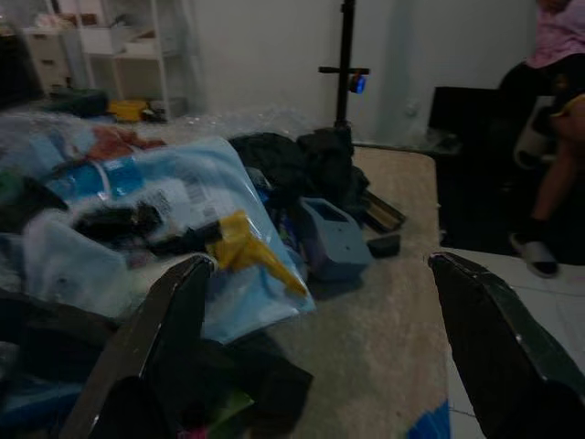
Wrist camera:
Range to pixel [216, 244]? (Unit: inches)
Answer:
8.3 in
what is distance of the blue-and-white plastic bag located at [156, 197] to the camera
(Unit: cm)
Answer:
24.2 cm
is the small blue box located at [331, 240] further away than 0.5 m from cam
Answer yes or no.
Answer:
no
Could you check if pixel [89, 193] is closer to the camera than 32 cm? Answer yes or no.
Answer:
yes
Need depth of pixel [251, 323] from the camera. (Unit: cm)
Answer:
20.9 cm
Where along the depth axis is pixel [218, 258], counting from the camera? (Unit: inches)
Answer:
8.2 in
